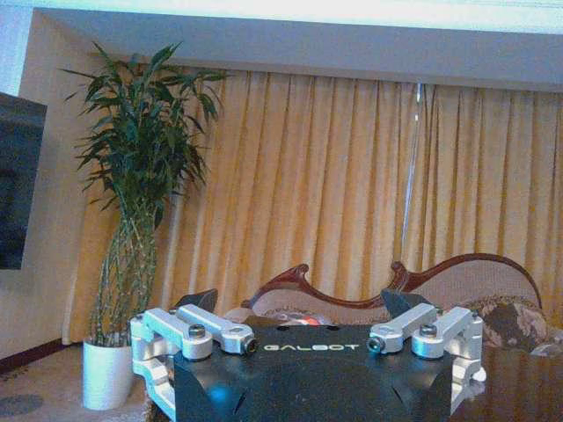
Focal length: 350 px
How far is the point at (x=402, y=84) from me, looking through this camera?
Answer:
About 2.65 m
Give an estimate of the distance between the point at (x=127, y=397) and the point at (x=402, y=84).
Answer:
About 2.82 m
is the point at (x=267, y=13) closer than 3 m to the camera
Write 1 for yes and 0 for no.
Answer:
1
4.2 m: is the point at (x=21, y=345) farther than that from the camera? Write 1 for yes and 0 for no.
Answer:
0
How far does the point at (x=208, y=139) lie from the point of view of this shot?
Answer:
About 2.74 m
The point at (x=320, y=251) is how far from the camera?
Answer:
About 2.59 m
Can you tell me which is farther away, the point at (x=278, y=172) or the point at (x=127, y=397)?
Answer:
The point at (x=278, y=172)
